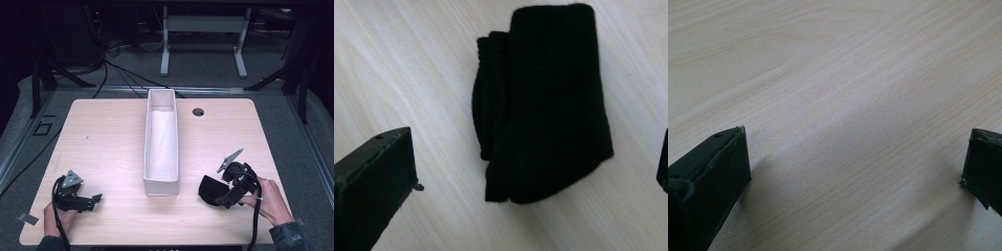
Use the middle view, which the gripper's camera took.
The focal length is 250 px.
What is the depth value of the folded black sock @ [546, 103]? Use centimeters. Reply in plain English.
Around 12.1 centimetres.

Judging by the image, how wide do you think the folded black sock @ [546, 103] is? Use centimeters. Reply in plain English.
That'd be about 7.7 centimetres.

